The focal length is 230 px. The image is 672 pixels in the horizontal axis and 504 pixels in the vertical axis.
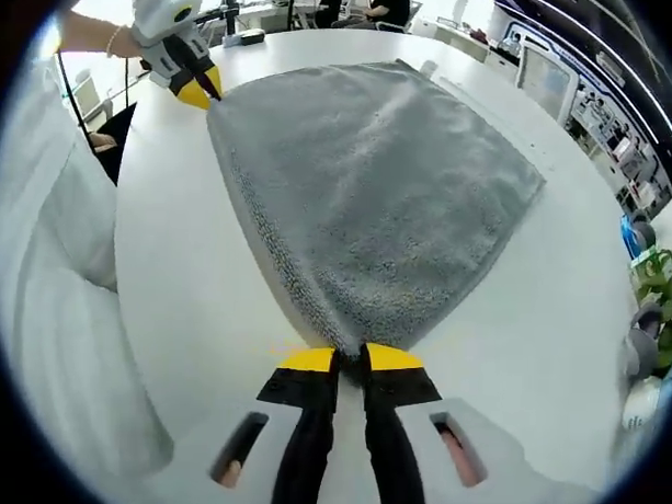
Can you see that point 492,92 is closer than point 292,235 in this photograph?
No

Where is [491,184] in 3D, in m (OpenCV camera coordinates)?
(0.158, -0.067, 0.190)

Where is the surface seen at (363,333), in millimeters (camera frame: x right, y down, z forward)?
(15, 46, 125)

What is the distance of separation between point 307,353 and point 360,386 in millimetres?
41

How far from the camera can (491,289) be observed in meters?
0.147

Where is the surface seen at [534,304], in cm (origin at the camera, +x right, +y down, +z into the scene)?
(17.3, 4.8, 14.4)

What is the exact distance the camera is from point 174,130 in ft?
0.647

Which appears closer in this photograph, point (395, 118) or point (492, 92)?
point (395, 118)

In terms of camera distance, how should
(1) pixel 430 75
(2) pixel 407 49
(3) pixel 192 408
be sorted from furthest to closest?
1. (2) pixel 407 49
2. (1) pixel 430 75
3. (3) pixel 192 408

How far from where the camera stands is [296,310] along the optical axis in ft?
0.430

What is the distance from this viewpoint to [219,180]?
0.550 ft

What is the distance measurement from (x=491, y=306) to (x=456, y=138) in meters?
0.189

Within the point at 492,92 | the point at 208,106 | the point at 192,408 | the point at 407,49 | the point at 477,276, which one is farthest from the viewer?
the point at 407,49

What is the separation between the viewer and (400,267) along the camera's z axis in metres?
0.146

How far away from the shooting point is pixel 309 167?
17.6 cm

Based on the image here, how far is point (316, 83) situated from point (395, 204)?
8.31 inches

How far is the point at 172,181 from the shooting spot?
6.47 inches

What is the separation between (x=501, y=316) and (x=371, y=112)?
23.6 cm

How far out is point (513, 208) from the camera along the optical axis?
18.3cm

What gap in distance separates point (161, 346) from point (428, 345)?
6.69 inches

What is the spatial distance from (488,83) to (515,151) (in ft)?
1.374

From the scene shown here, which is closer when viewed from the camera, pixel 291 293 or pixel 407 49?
pixel 291 293

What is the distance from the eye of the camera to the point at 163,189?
160 mm
